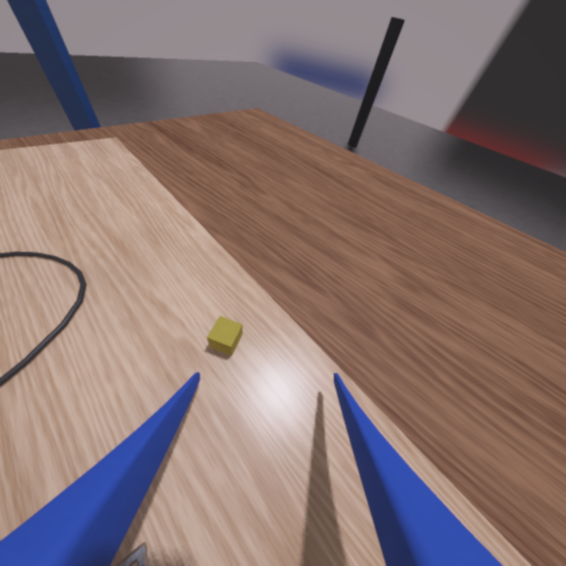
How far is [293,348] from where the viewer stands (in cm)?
15.9

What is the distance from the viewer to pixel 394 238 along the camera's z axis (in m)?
0.269

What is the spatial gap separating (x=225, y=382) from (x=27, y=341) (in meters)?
0.126

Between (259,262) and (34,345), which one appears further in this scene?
(259,262)

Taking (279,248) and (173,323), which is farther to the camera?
(279,248)

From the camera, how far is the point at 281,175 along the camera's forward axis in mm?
324

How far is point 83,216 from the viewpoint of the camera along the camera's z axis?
0.680ft

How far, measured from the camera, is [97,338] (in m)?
0.142

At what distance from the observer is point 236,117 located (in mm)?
448

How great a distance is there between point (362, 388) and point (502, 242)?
0.324 m

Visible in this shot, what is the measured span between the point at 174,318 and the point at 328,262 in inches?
5.95

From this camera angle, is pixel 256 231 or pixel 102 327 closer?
pixel 102 327

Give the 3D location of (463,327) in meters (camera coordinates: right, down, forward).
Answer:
(0.165, 0.041, 0.197)

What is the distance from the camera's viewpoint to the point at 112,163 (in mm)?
271

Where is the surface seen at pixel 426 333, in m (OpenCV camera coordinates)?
(0.125, 0.044, 0.188)

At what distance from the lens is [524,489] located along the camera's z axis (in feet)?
0.422

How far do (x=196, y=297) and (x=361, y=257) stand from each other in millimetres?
173

